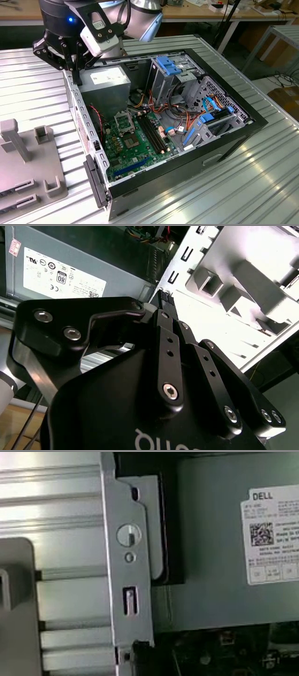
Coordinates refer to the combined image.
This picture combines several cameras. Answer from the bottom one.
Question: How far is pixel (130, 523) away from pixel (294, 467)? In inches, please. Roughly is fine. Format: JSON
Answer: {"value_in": 3}

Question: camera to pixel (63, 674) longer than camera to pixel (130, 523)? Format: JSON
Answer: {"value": true}

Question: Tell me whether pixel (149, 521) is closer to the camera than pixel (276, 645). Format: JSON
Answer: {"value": true}

